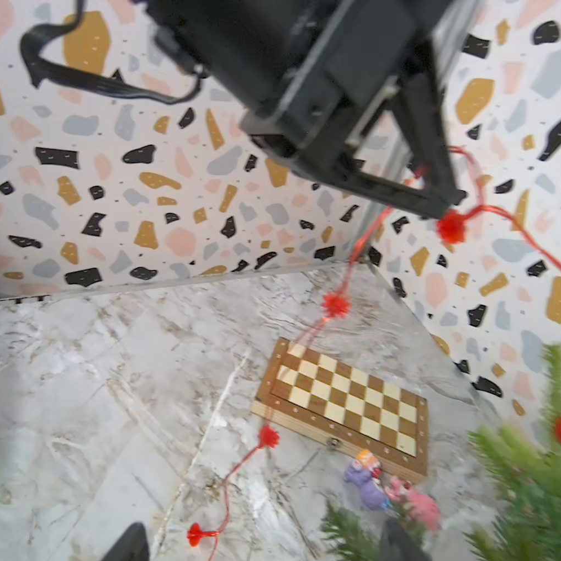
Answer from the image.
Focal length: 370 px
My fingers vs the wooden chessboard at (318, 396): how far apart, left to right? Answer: Maybe 71 mm right.
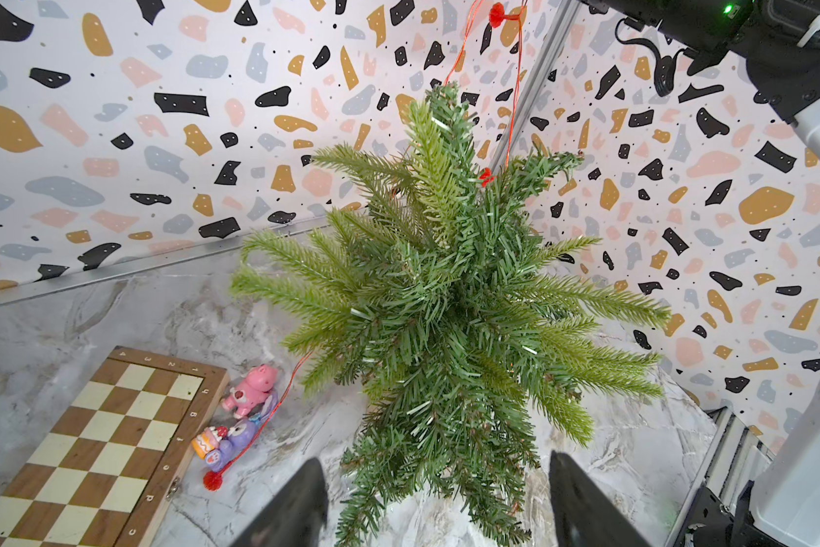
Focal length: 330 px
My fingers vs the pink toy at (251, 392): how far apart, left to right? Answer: Maybe 228 mm left.
